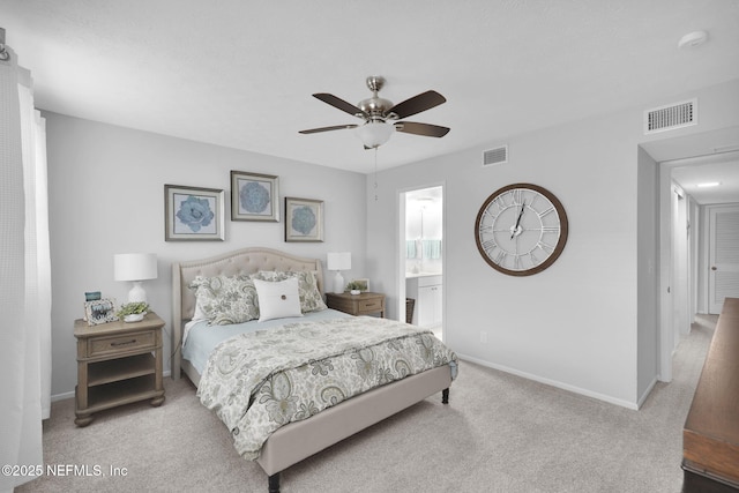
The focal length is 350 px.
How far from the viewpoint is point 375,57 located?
2104 millimetres

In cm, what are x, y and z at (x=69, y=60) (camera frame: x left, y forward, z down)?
(186, 218, -115)

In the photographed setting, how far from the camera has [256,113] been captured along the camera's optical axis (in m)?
3.01

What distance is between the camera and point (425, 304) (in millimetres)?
5738

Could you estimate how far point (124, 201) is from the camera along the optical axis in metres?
3.36

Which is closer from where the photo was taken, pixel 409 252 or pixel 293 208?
pixel 293 208

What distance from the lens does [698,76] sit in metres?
2.34

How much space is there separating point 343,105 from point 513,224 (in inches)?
91.3

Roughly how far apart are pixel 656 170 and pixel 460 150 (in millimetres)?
1905

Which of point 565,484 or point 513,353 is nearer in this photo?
point 565,484

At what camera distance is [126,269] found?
10.0 ft

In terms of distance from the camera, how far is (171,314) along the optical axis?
3.62 meters

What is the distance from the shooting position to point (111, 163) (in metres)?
3.30

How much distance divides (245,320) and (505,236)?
2.74m

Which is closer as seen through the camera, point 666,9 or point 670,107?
point 666,9

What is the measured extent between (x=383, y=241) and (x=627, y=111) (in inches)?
123

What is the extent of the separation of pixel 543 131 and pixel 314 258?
3077mm

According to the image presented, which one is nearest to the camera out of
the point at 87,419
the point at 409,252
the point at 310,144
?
the point at 87,419

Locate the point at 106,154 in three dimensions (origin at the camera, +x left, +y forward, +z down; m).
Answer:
(2.45, 3.27, -0.86)

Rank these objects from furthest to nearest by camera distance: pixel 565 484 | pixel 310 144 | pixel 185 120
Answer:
pixel 310 144 → pixel 185 120 → pixel 565 484

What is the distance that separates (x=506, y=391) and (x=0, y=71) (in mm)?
4018

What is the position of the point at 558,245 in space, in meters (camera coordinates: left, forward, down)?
(-1.76, 3.27, -0.01)

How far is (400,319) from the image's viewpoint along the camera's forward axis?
4.93m
